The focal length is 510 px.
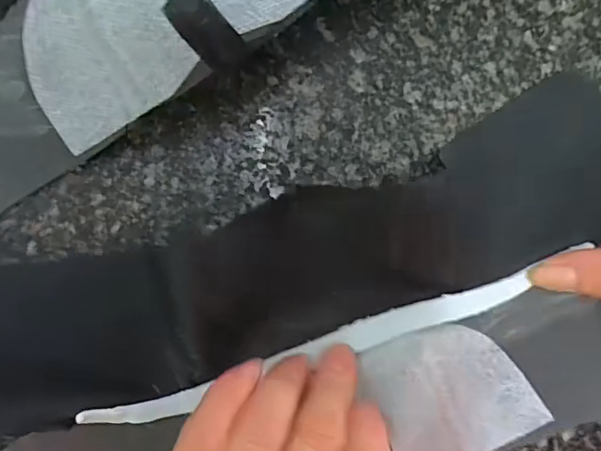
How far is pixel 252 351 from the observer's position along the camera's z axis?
21.0 cm

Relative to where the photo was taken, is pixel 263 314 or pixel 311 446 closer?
pixel 311 446

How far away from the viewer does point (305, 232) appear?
201 millimetres

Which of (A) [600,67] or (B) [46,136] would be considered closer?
(B) [46,136]

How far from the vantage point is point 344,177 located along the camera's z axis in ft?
0.74

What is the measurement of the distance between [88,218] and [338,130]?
0.378ft

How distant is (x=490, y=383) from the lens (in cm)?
21.8

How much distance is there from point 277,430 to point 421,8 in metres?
0.19

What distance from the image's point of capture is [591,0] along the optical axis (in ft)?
0.78

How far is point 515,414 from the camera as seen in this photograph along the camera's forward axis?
0.22 metres

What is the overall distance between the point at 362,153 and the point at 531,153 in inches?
2.98

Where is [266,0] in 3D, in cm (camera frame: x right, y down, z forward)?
(-1.1, -7.3, 16.5)

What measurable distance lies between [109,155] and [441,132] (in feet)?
0.48

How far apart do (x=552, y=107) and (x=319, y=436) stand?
176 mm

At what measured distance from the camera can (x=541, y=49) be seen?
0.24m

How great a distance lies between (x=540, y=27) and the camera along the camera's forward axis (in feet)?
0.78

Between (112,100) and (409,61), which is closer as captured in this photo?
(112,100)

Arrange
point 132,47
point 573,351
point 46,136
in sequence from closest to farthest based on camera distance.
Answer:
point 132,47 < point 46,136 < point 573,351

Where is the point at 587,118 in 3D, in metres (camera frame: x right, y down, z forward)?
(0.129, -0.048, 0.238)

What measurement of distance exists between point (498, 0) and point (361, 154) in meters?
0.09

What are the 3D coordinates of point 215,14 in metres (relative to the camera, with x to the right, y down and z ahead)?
(-0.027, -0.066, 0.158)

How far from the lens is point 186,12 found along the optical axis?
6.12 inches

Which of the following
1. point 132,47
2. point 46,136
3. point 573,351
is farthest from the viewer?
point 573,351
